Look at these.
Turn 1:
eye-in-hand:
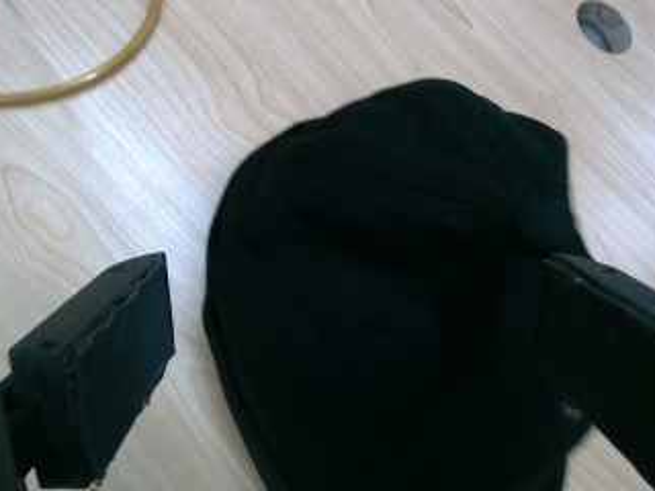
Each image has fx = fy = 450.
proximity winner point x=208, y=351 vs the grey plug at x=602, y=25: Point x=208, y=351
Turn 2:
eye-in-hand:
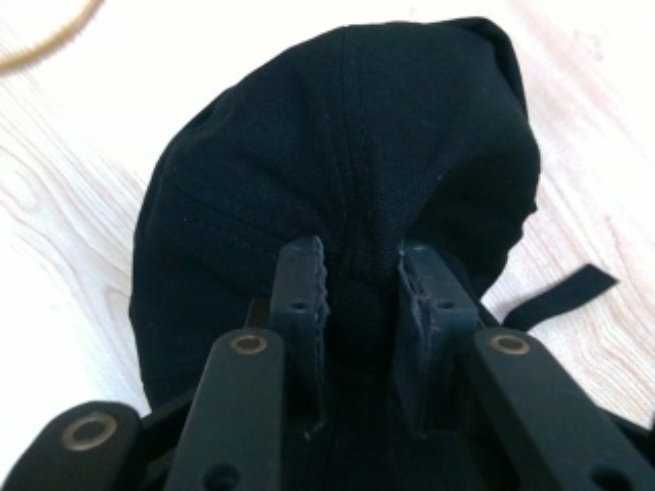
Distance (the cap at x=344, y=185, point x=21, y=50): 21cm
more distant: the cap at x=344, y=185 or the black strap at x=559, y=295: The black strap
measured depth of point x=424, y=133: 12cm
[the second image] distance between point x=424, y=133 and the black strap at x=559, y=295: 16cm
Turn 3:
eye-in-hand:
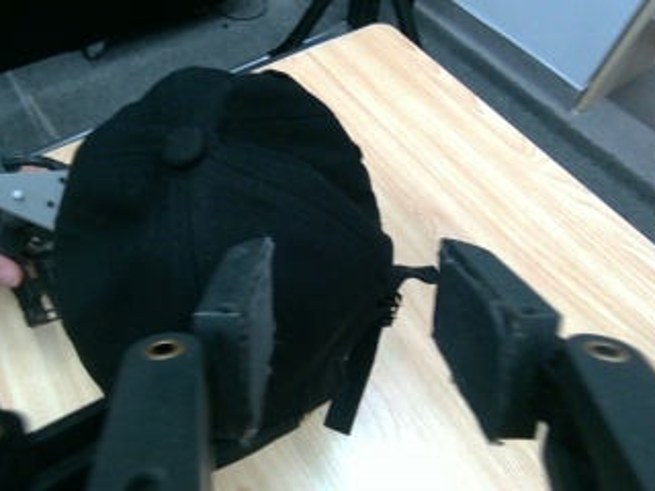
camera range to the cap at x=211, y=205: 16cm
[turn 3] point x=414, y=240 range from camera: 45cm
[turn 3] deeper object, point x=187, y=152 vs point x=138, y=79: Point x=138, y=79
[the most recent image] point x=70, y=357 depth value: 37cm
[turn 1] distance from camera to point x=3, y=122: 20cm
